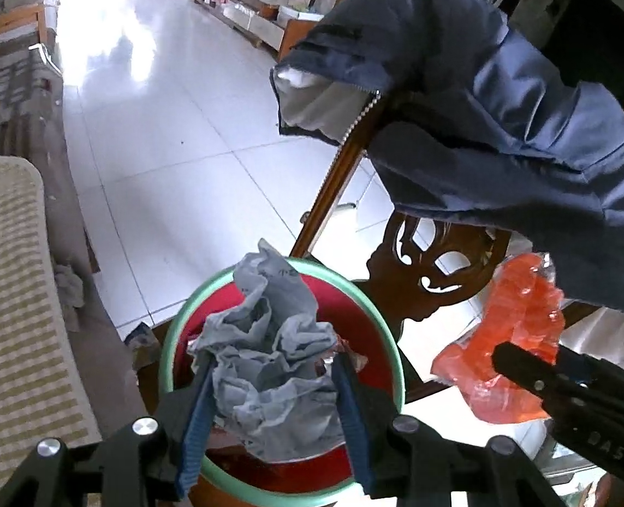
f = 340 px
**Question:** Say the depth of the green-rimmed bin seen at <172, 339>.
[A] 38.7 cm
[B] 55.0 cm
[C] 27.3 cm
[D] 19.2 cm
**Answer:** C

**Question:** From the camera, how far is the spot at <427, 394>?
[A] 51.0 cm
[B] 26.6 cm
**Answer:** A

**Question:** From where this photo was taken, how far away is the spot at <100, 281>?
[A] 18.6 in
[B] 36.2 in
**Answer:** B

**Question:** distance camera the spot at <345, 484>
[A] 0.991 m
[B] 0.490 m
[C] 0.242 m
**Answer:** C

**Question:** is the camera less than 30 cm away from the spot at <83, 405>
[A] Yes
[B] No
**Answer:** A

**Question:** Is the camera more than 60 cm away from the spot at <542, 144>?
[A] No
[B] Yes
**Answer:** A

